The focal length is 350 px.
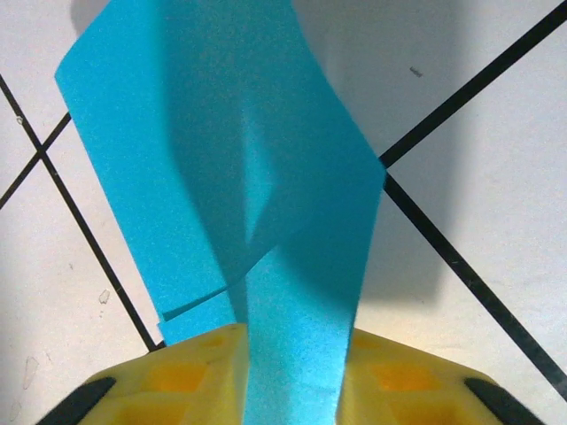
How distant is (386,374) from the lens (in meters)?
0.07

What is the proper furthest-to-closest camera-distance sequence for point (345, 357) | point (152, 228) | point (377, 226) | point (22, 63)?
point (22, 63), point (152, 228), point (377, 226), point (345, 357)

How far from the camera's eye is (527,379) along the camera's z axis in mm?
84

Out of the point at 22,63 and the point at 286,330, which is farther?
the point at 22,63

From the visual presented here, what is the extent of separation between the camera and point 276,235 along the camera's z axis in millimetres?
99

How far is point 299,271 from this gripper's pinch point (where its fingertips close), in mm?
19

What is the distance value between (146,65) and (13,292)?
12.1 centimetres

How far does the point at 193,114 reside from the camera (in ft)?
0.36

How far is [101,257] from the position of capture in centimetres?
13.7

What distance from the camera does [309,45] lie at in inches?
4.14

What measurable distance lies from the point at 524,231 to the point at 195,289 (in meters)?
0.09

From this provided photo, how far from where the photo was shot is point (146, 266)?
0.409 ft

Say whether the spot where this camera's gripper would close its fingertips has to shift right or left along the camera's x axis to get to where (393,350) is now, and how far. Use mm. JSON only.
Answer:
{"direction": "right", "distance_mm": 23}

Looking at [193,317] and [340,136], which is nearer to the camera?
[340,136]

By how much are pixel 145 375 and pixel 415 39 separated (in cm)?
10.4

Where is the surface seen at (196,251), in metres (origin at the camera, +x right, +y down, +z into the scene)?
(-0.028, 0.012, 0.113)

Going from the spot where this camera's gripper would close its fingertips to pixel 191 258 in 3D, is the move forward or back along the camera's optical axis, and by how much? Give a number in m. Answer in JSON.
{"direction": "forward", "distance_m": 0.020}

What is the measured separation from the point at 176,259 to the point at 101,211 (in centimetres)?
4.5

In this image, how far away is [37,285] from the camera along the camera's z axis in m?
0.15

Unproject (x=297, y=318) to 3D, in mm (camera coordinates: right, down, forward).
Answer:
(4, 27, 93)

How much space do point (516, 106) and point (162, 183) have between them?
0.344 ft

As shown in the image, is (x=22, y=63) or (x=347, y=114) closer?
(x=347, y=114)

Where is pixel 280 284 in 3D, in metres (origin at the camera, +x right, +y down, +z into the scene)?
(0.000, 0.019, 0.097)

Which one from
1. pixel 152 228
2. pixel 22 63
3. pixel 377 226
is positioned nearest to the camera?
pixel 377 226

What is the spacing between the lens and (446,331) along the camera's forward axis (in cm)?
9.1

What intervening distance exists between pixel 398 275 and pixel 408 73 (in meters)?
0.06

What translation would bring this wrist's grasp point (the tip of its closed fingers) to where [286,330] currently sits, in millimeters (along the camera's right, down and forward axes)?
(0, -3, 0)
